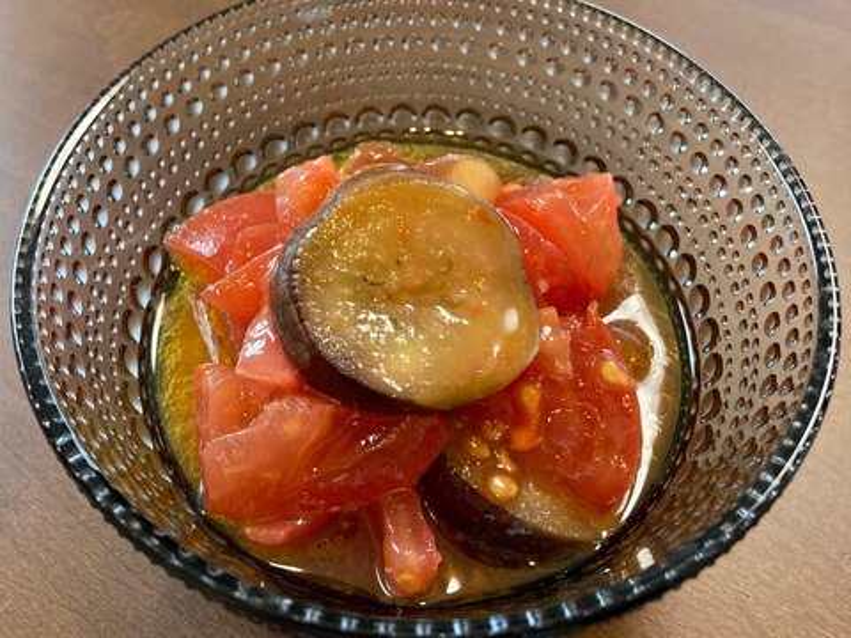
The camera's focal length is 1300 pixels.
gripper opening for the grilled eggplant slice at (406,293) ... 1.6 inches
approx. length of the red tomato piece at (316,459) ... 1.5 inches
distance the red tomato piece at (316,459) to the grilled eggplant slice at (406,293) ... 1.1 inches
